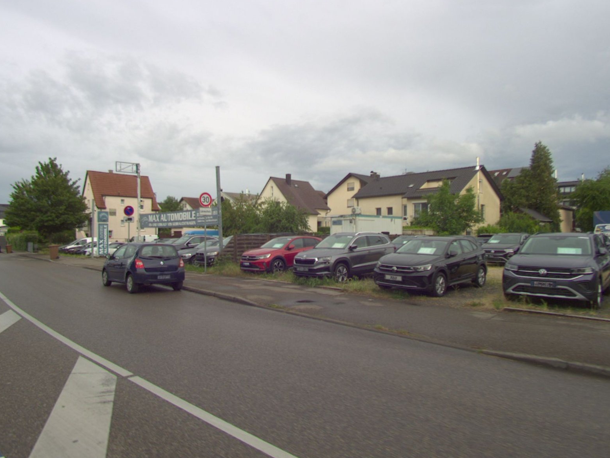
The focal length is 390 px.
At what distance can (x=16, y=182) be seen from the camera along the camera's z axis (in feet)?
120

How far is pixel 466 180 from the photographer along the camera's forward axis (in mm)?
40487

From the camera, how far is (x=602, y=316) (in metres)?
7.32

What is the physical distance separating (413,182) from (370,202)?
17.4 ft

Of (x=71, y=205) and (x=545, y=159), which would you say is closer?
(x=71, y=205)

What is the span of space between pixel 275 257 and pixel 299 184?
4409 centimetres

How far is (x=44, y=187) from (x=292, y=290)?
1366 inches

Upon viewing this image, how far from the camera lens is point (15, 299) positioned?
9409 millimetres

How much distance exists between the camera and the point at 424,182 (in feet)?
146

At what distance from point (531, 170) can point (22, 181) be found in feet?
201

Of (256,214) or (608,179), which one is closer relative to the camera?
(256,214)

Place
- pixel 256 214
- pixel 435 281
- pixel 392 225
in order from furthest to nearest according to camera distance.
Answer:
pixel 256 214 > pixel 392 225 > pixel 435 281

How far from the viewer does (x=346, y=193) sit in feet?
224

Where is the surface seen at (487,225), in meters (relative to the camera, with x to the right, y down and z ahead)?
(17.06, -0.28, 38.25)

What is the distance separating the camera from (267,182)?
54950mm

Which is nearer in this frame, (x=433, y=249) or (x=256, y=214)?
(x=433, y=249)

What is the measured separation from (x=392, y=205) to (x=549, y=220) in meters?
22.8

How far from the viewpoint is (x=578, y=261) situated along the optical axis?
27.4ft

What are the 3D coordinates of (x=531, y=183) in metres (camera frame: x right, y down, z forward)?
(29.77, -5.78, 54.14)

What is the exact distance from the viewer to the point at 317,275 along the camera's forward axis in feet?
39.7

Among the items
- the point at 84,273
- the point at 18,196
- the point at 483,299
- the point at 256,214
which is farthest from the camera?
the point at 256,214

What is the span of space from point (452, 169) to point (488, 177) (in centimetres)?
384

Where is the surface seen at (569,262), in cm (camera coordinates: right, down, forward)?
(534, 66, 837)
